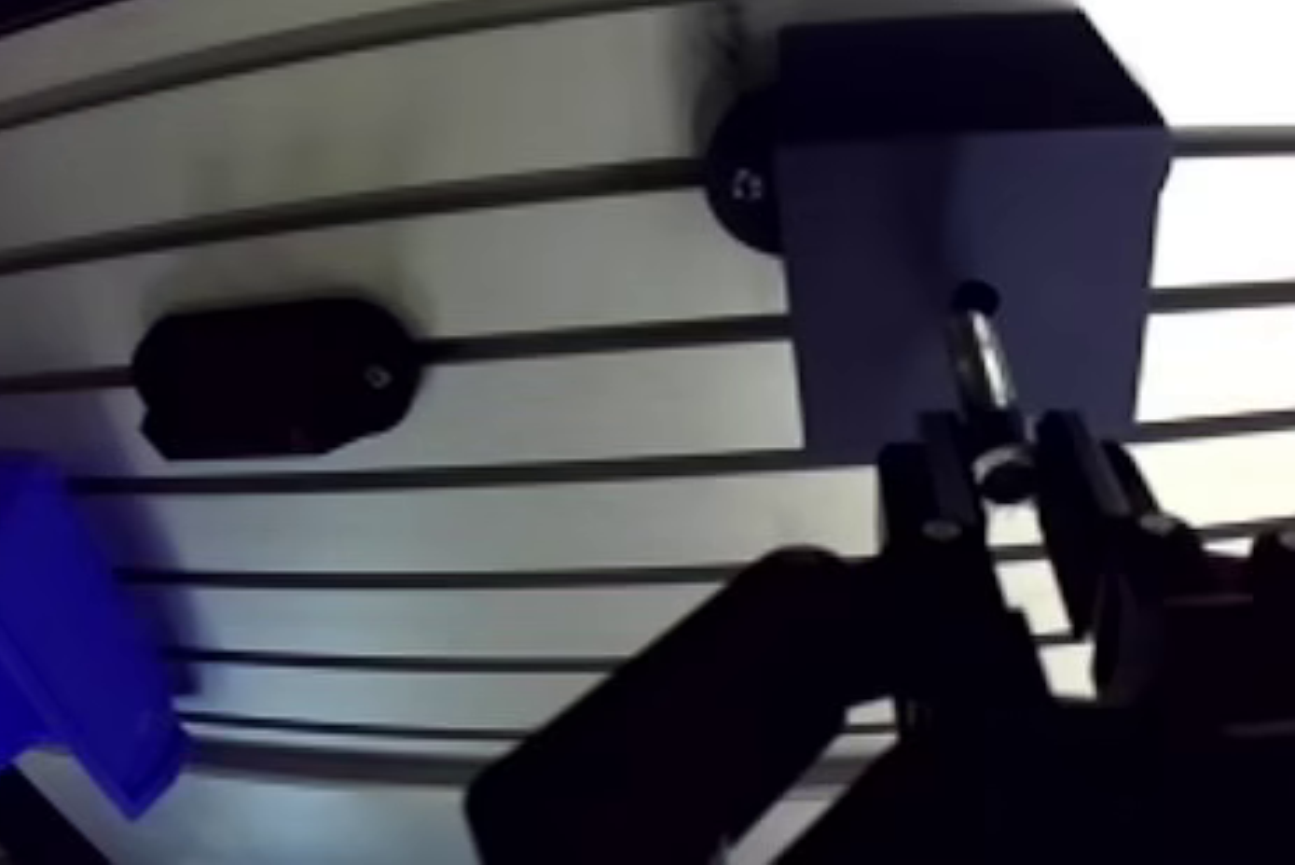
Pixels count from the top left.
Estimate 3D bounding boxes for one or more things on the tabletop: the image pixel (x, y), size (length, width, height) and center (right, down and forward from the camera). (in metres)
1. black plastic part: [303, 376]; [0.100, 0.039, 0.027]; [-0.118, -0.015, 0.318] m

